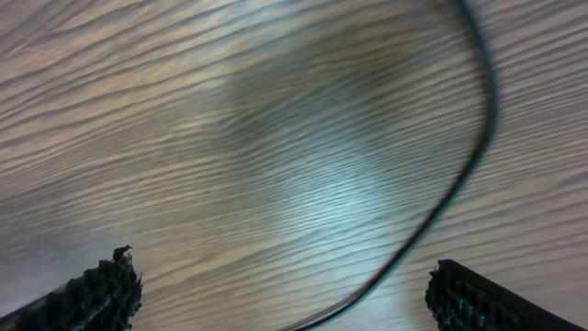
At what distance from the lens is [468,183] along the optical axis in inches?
6.72

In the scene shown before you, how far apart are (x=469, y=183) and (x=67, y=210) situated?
0.268 meters

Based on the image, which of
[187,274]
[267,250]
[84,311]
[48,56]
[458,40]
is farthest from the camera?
[187,274]

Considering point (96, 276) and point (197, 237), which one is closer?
point (96, 276)

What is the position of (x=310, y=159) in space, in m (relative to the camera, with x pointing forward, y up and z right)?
(0.173, 0.003, 0.011)

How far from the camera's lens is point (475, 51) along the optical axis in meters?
0.136

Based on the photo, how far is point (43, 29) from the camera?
151 millimetres

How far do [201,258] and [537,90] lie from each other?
0.230 metres

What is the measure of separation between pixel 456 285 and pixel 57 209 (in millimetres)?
251

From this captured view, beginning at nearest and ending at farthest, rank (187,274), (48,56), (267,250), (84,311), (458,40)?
1. (84,311)
2. (458,40)
3. (48,56)
4. (267,250)
5. (187,274)

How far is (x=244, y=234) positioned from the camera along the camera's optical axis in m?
0.207

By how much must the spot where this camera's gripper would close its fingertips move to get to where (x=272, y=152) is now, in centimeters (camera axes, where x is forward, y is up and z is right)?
(7.8, 4.2, -1.1)

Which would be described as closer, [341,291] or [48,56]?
[48,56]

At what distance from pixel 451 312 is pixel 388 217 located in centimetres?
10.3

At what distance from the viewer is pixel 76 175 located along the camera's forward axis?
19.6cm

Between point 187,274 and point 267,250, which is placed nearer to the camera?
point 267,250

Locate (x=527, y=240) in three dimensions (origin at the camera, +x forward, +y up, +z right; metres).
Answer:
(0.186, -0.048, 0.149)

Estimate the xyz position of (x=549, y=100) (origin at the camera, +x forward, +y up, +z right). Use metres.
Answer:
(0.144, 0.031, 0.126)

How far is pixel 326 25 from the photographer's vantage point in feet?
0.450

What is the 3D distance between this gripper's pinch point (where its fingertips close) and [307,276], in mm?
137

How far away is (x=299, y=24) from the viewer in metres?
0.138

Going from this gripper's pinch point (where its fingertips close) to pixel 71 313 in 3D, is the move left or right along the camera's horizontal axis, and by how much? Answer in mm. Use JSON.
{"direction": "left", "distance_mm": 48}

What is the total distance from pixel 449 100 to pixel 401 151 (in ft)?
0.114

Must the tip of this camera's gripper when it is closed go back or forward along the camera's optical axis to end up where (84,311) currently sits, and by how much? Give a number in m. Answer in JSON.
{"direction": "back", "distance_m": 0.026}

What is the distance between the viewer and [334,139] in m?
0.165

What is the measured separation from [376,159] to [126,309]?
0.134 meters

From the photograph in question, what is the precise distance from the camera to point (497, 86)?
5.62 inches
